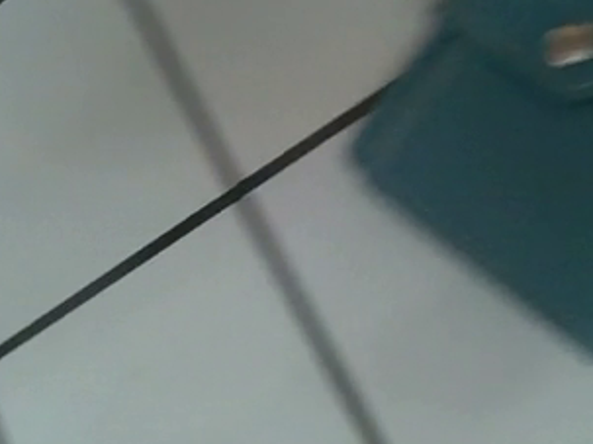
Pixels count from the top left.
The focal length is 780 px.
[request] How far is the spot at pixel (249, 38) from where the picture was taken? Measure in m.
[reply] About 0.214 metres
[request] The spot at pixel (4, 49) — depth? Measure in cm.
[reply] About 24.2 centimetres
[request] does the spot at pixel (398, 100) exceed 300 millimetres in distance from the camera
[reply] No
